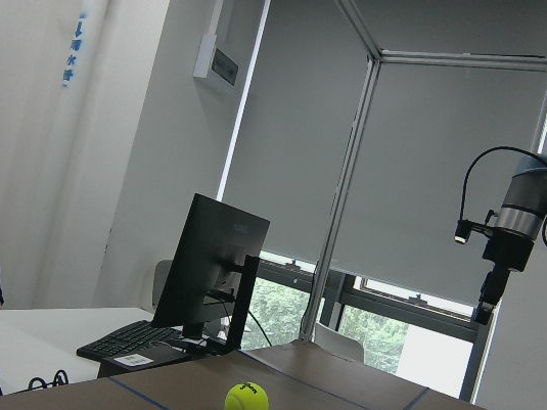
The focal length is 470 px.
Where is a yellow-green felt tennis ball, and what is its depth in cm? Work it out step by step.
Location: (246, 401)
Opposite edges: (225, 405), (268, 405)
Apparent span = 268 - 225 = 43 px
True span ~ 6.5 cm
Distance from the camera = focal length * true span / apparent span = 470 * 6.5 / 43 = 71.0 cm
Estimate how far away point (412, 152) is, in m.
2.62
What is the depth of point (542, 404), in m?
2.21
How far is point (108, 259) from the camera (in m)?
2.38
